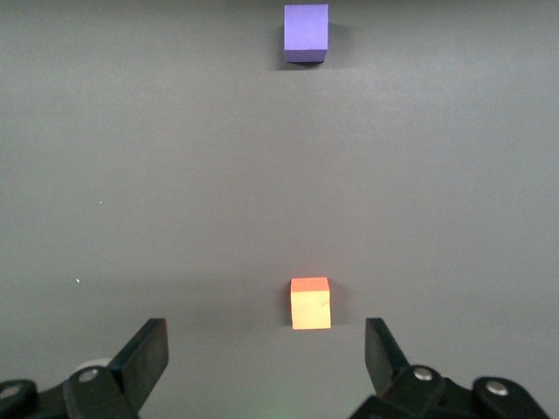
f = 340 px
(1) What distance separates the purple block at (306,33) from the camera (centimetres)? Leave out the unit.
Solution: 47.8
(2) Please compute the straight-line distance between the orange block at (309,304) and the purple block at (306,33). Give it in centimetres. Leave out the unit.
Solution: 40.4
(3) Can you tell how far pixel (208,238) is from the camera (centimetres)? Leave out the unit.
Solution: 58.3
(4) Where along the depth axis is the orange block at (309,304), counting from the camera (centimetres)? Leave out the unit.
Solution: 53.4
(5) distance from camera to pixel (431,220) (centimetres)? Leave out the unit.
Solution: 56.0
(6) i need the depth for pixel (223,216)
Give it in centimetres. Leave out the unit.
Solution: 57.6
